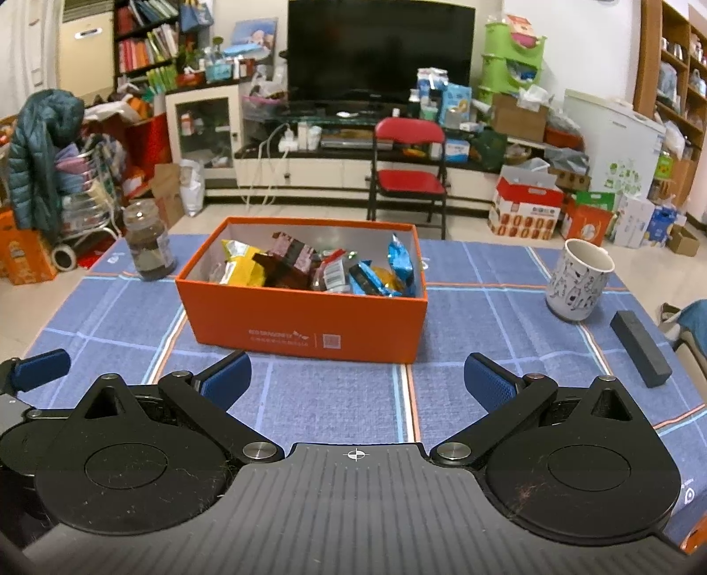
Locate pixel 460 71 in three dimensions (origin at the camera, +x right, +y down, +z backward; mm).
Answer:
(533, -1112, -1475)

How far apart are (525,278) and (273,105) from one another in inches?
60.61

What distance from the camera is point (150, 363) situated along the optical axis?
361 mm

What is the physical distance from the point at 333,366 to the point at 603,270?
406 mm

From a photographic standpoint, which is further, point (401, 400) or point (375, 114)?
point (375, 114)

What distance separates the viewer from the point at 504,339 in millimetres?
429

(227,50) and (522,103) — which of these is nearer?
(522,103)

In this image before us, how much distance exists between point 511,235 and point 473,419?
141.4 cm

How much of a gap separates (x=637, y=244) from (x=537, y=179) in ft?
3.057

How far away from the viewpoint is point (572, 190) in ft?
4.831

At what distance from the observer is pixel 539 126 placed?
4.758 ft

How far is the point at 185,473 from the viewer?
4.5 cm

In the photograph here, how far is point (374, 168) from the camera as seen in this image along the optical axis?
1.344 meters

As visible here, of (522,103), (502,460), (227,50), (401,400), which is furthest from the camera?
(227,50)

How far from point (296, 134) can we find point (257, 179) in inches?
12.27

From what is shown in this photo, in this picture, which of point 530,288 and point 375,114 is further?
point 375,114

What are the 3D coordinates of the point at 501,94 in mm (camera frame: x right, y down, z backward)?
(753, -985, -1459)

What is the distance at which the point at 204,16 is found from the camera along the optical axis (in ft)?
4.603

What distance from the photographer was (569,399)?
0.073 m

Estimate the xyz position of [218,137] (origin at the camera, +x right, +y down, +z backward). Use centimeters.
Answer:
(-81.6, -79.9, -163.1)

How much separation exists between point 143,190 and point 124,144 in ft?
0.994

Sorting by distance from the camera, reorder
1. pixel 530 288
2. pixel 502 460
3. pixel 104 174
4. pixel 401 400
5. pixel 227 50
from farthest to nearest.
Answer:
1. pixel 227 50
2. pixel 104 174
3. pixel 530 288
4. pixel 401 400
5. pixel 502 460

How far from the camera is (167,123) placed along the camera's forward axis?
4.991ft
